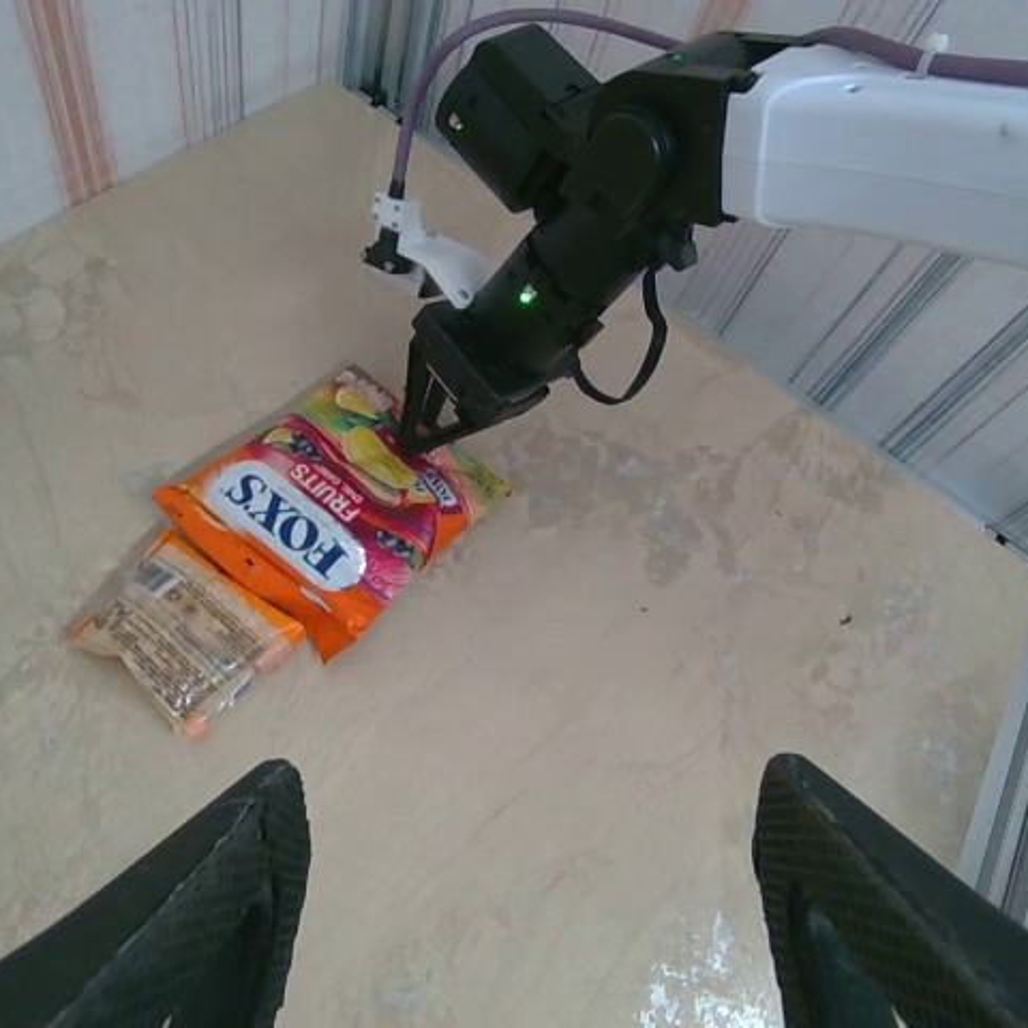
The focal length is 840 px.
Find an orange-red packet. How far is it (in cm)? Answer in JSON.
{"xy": [322, 519], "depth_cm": 46.0}
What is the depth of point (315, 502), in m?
0.464
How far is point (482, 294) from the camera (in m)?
0.440
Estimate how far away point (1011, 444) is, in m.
0.649
